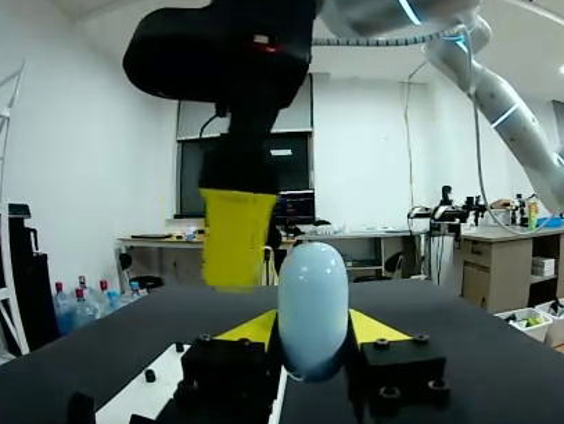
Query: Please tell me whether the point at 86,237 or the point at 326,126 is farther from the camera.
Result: the point at 326,126
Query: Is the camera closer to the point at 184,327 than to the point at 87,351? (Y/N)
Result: N
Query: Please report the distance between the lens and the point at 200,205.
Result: 3.23 metres
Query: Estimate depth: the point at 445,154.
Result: 2.64 metres
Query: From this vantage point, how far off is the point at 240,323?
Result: 0.46 metres
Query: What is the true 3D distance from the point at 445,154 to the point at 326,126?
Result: 1.30 metres
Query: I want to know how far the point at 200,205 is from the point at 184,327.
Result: 2.92 metres
